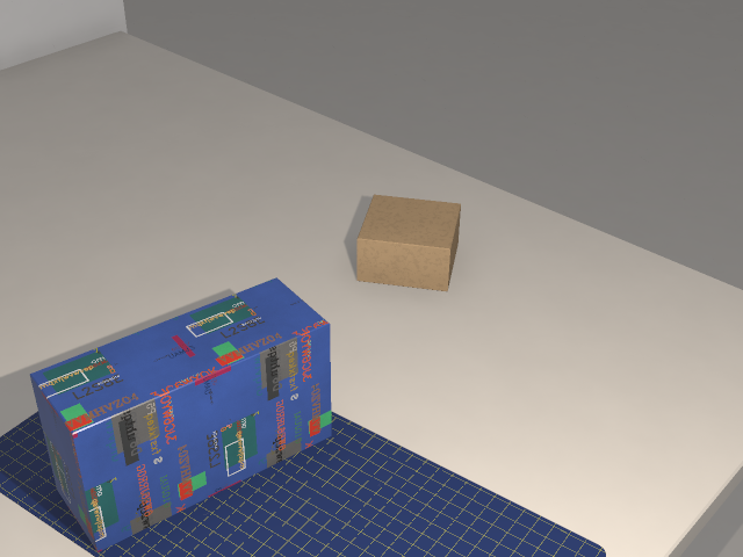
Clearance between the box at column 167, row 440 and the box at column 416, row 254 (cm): 18
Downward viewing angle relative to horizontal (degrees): 35
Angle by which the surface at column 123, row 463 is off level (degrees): 90
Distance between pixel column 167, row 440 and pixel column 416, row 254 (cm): 36
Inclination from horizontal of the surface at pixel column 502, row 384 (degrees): 0
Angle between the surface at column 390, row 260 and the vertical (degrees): 0
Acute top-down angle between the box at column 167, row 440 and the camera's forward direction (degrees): 53
